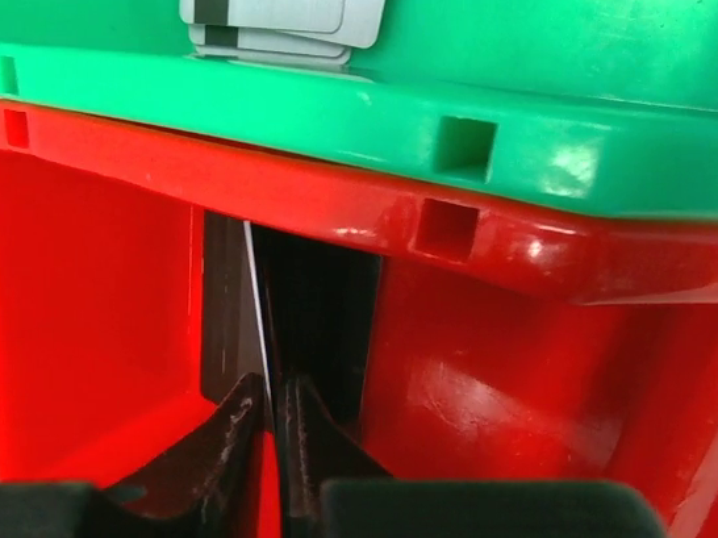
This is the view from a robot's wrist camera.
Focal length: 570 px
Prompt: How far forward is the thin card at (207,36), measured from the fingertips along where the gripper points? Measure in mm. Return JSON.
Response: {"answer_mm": 84}

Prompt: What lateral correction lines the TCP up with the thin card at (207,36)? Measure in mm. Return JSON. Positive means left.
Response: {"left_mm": 20}

